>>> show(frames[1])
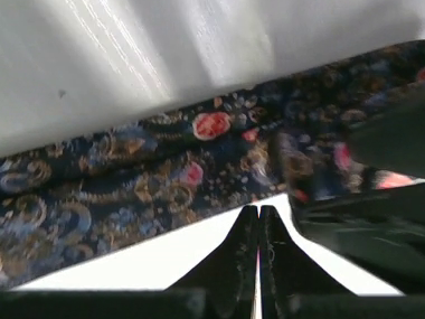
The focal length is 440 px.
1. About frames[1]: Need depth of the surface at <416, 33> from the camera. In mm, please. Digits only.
139
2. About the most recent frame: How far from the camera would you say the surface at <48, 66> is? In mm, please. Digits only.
111
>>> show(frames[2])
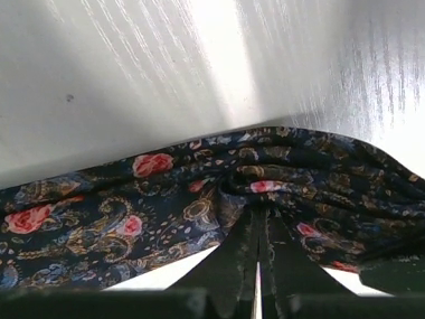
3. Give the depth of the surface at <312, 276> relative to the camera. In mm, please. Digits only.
86
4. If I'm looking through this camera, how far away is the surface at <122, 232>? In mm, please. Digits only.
141
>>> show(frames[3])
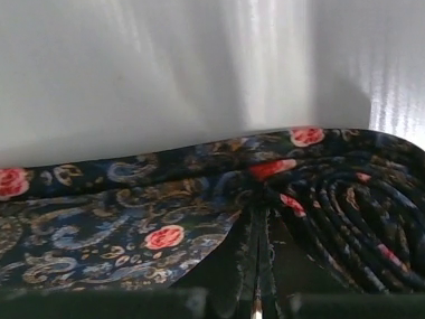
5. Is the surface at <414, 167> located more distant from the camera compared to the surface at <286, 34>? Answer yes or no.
yes
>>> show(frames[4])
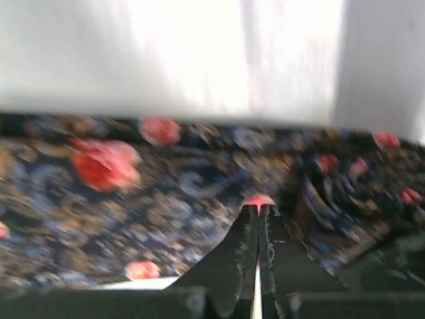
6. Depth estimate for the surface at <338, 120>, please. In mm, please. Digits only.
153
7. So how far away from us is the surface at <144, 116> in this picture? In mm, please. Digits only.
136
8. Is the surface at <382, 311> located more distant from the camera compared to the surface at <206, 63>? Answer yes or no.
no
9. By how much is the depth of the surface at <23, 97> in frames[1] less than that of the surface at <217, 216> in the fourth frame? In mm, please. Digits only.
37
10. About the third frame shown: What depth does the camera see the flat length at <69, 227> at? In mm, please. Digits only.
129
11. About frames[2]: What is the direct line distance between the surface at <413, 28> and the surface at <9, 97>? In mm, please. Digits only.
123
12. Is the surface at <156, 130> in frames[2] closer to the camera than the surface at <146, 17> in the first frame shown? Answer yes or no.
no
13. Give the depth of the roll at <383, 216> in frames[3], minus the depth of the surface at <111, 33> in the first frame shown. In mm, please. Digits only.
20
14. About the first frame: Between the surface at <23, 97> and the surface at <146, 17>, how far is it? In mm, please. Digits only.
36
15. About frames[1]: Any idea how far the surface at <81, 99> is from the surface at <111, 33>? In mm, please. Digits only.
20
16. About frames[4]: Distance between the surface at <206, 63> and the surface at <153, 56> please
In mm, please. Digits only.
16
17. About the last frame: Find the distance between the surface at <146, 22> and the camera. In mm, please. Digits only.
122
